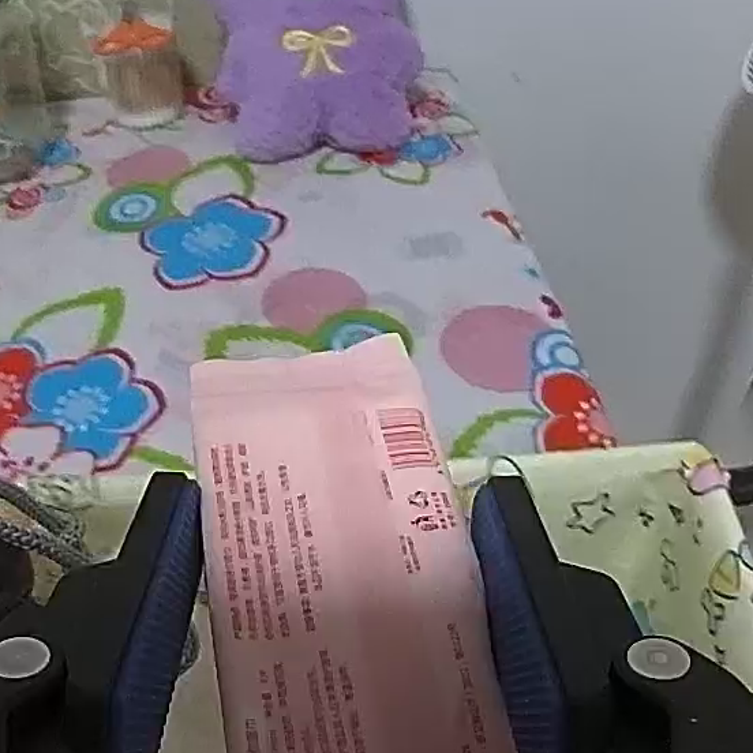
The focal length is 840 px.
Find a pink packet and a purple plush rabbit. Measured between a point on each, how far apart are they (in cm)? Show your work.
Pink packet: pixel (362, 703), depth ~ 9.4 cm
Purple plush rabbit: pixel (325, 56), depth ~ 52.2 cm
Offset in the image plane ~ 19.8 cm
Depth offset = 52.2 - 9.4 = 42.8 cm
Straight-line distance = sqrt(offset in the image plane**2 + depth offset**2) = sqrt(19.8**2 + 42.8**2) = 47.2 cm
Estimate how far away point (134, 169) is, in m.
0.551
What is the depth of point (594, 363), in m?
0.900
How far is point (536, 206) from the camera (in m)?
0.773
